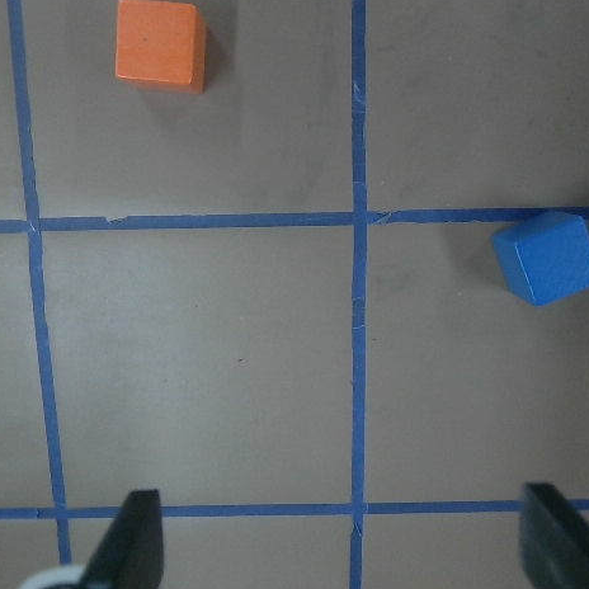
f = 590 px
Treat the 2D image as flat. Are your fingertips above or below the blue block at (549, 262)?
Below.

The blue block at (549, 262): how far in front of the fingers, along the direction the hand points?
Approximately 24.0 cm.

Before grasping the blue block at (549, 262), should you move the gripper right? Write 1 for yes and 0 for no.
1

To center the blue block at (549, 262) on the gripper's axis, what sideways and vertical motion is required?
15.9 cm to the right, 5.3 cm up.

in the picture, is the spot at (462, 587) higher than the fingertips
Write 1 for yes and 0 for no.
0.

